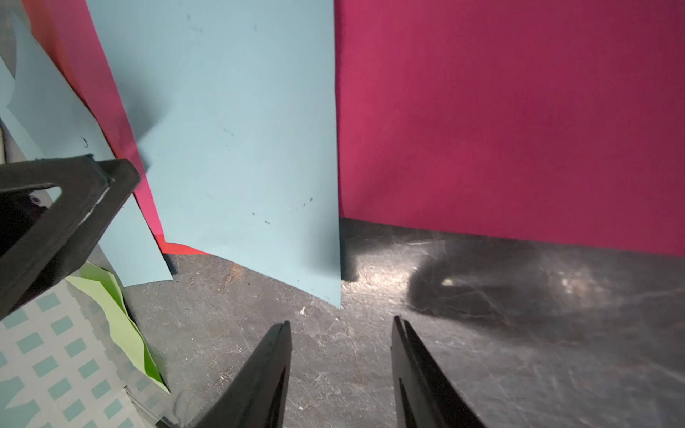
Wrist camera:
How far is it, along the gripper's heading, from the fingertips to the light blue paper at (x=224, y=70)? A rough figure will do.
6cm

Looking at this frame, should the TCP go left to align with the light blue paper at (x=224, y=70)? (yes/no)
Yes

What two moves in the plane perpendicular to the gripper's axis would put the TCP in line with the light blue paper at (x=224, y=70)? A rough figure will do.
Left 5cm; up 9cm

